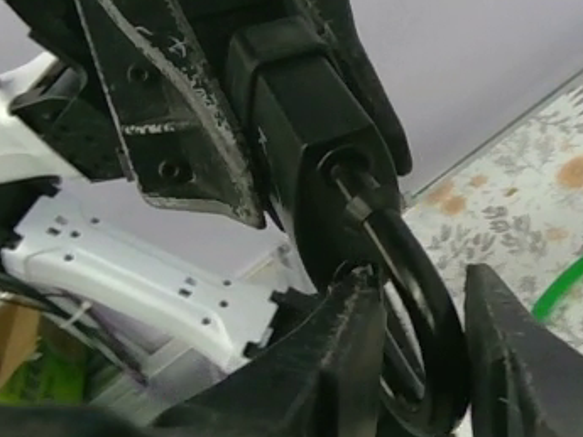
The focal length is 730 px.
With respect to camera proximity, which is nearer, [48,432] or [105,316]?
[48,432]

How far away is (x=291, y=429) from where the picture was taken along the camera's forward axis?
66 millimetres

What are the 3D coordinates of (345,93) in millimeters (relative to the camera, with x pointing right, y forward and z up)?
(12, 161, 28)

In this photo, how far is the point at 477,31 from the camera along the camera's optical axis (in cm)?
81.3

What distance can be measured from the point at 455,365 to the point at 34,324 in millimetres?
824

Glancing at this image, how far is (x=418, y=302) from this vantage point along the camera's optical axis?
0.136 metres

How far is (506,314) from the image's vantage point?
10.6cm

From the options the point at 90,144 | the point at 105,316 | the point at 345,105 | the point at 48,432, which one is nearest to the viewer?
the point at 48,432

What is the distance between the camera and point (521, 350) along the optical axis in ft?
0.299

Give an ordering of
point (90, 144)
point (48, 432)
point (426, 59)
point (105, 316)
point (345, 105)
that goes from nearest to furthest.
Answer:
1. point (48, 432)
2. point (345, 105)
3. point (90, 144)
4. point (426, 59)
5. point (105, 316)

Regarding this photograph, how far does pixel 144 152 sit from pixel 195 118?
3.5 cm

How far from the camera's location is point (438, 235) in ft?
2.471

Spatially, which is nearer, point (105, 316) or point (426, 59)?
point (426, 59)

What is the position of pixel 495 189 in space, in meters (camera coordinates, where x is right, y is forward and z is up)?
(0.214, 0.742, 0.030)

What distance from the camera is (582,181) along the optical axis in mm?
669

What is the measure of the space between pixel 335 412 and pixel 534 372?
0.080ft

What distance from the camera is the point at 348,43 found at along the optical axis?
0.193 metres

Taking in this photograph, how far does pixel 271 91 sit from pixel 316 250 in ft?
0.120

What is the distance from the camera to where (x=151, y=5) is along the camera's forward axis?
20.1 cm

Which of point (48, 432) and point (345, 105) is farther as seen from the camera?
point (345, 105)

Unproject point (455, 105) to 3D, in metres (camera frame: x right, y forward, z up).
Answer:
(0.199, 0.861, 0.137)

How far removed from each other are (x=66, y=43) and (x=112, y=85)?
0.111 m

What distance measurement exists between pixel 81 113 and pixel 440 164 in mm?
574
